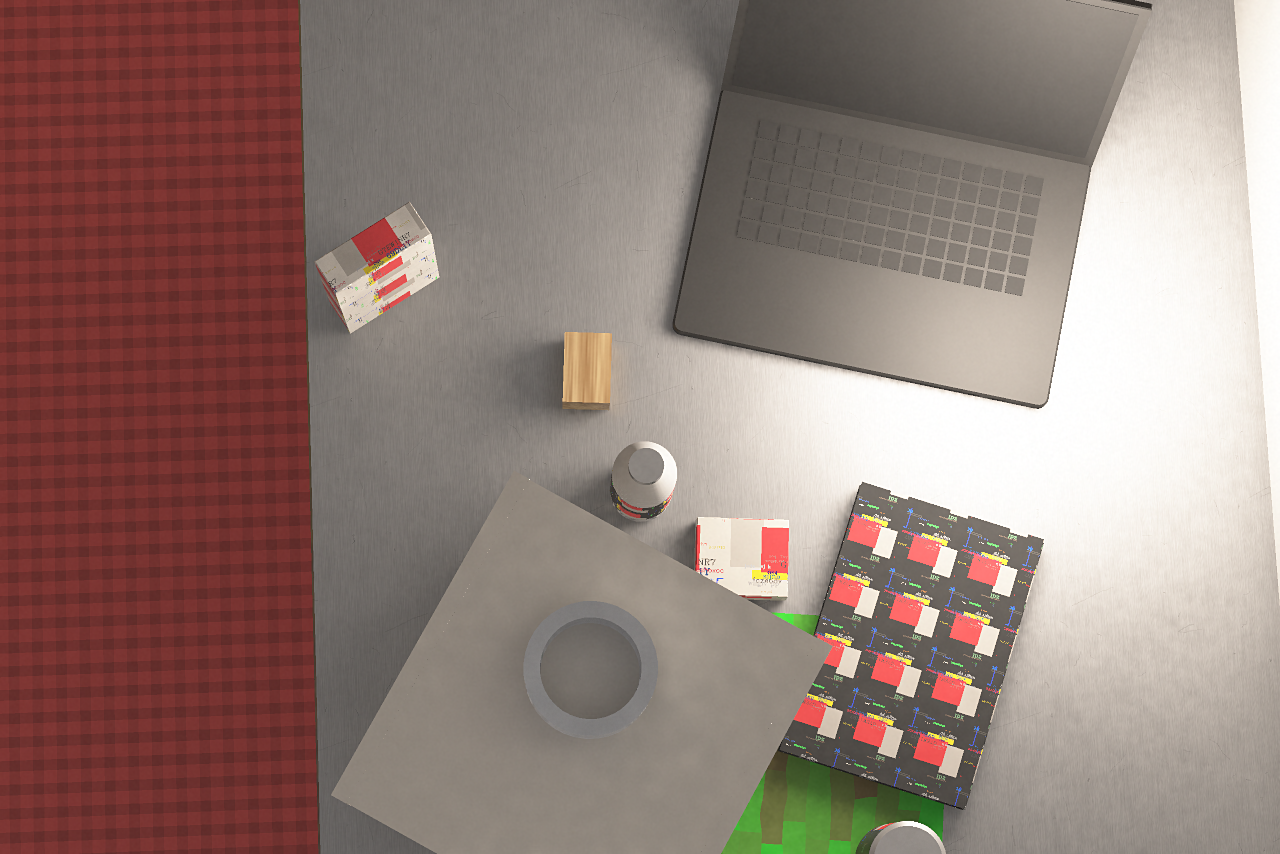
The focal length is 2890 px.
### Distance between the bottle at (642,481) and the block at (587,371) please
About 0.6 feet apart.

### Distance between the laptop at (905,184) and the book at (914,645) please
About 1.4 feet apart.

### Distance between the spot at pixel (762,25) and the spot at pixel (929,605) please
About 1.7 feet apart.

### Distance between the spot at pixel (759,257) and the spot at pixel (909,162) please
About 0.5 feet apart.

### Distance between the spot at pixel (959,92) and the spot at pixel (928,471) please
About 1.1 feet apart.

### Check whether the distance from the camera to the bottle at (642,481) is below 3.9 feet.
no

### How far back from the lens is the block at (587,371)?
I'd say 8.4 feet.

